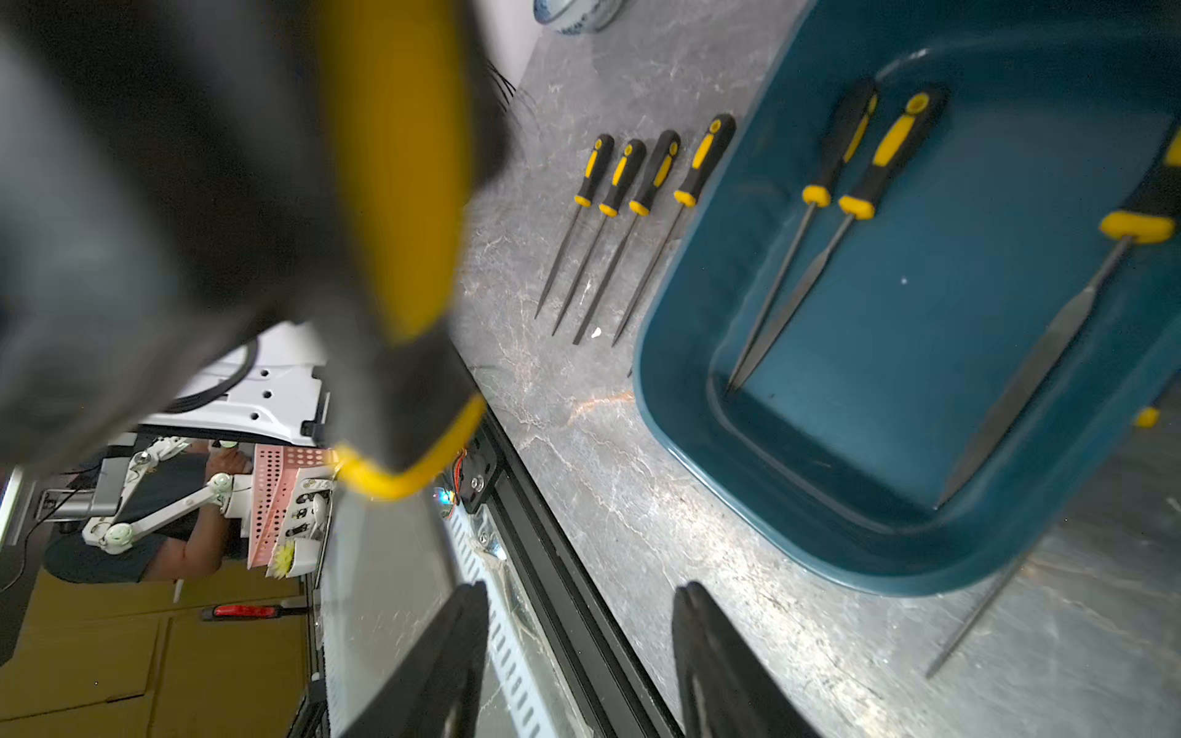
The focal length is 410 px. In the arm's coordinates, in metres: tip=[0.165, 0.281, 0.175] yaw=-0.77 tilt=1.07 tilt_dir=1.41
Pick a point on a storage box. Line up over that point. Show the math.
Storage box: at (735, 485)
Going straight down, the gripper lands at: (821, 562)
Gap right in the image ≈ -0.014 m
Gap up in the image ≈ 0.032 m
Image right, in the arm's axes = (cos(yaw), sin(yaw)) = (cos(-0.77), sin(-0.77)) = (0.718, -0.696)
Image up, in the arm's axes = (-sin(yaw), cos(yaw)) = (0.696, 0.718)
Move = gap right * image right + gap up * image up = -0.014 * (0.718, -0.696) + 0.032 * (0.696, 0.718) = (0.012, 0.033) m
Goal = tip + move = (0.165, 0.281) + (0.012, 0.033) = (0.177, 0.314) m
Distance to move = sqrt(0.012^2 + 0.033^2) = 0.035 m
Lined up to begin with (within 0.02 m)? 0.035 >= 0.02, so no
